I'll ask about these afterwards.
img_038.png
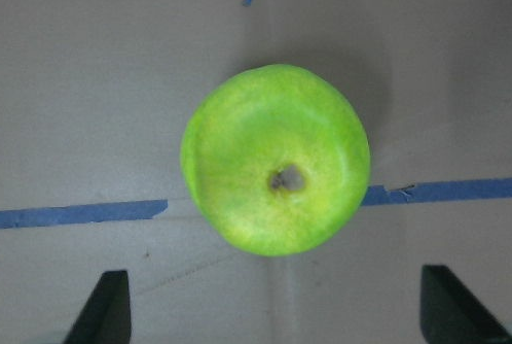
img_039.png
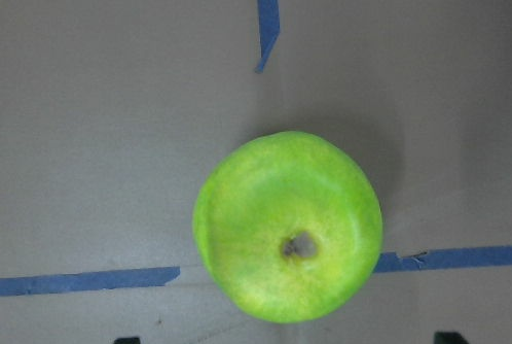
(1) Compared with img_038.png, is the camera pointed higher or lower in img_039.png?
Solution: higher
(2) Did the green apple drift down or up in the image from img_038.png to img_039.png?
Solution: down
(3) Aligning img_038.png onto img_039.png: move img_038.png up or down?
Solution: down
